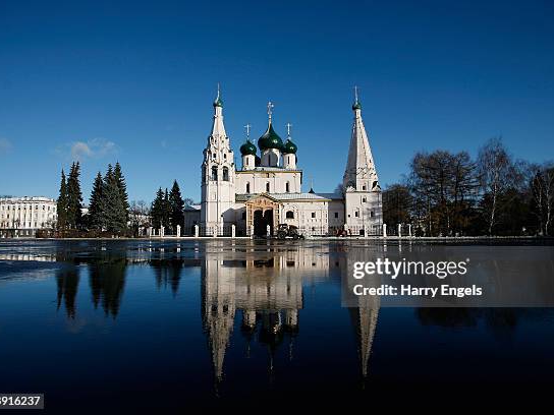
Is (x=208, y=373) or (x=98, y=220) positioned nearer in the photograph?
(x=208, y=373)

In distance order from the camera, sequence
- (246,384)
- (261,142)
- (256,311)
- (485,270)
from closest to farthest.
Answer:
(246,384) < (256,311) < (485,270) < (261,142)

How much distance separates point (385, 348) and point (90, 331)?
3762 mm

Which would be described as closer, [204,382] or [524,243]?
[204,382]

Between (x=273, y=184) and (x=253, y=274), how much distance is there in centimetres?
5615

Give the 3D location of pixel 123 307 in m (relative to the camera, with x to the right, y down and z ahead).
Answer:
(-2.61, 1.71, 6.76)

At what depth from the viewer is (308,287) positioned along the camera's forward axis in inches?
346

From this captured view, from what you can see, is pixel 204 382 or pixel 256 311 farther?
pixel 256 311

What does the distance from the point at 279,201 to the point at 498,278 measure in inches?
1983

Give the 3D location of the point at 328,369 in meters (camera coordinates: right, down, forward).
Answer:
(0.49, 1.54, 3.72)

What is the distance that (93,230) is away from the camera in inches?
2345

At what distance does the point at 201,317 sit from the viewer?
19.3 ft

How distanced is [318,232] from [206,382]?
58129 mm

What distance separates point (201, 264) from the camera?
14.5 m

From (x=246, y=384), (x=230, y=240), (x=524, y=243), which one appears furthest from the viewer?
(x=230, y=240)

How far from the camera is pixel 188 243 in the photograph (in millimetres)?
38877

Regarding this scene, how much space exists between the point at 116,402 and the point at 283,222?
58.0 metres

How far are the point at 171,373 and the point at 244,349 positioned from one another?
3.13 ft

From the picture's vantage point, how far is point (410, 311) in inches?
245

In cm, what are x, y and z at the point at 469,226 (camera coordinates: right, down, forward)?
(2428, 237, 4897)

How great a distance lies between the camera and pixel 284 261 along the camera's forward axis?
50.0 ft

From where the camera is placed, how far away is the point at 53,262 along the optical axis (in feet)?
51.4

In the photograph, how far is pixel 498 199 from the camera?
154 feet
